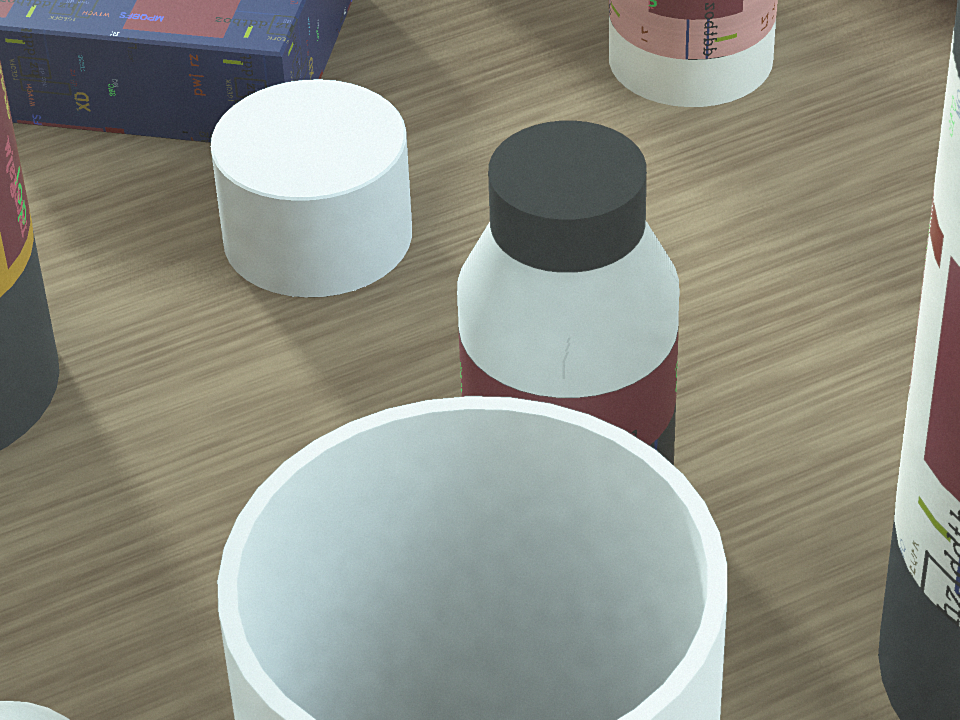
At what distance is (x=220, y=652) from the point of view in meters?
0.51

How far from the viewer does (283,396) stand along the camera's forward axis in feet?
1.85

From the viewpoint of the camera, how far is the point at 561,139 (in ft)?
1.56

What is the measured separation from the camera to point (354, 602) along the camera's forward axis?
43.6cm

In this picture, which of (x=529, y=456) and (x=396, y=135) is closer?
(x=529, y=456)

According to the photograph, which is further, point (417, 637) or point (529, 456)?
point (417, 637)

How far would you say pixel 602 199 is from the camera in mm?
462

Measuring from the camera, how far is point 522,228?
1.519 ft

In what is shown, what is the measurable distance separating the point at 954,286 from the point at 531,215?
84 mm

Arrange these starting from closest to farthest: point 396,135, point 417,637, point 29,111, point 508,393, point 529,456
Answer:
point 529,456 < point 417,637 < point 508,393 < point 396,135 < point 29,111

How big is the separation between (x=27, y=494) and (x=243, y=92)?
12.9cm

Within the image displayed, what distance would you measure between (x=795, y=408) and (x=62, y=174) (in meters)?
0.20

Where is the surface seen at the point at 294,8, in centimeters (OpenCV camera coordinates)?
(-4.7, -8.8, 62.3)

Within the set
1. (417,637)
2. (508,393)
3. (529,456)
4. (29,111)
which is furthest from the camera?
(29,111)

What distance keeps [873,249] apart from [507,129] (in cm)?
10.1

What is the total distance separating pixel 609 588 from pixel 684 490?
0.132 ft

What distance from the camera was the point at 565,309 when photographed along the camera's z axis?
1.542ft

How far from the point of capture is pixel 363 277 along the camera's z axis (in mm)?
589

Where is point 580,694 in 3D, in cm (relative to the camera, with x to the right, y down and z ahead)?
(1.9, 6.2, 45.8)

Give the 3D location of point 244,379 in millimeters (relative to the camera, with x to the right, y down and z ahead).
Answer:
(-54, 4, 569)

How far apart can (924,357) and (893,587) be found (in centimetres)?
6.2

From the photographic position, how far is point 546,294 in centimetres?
47.0

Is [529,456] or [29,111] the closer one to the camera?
[529,456]
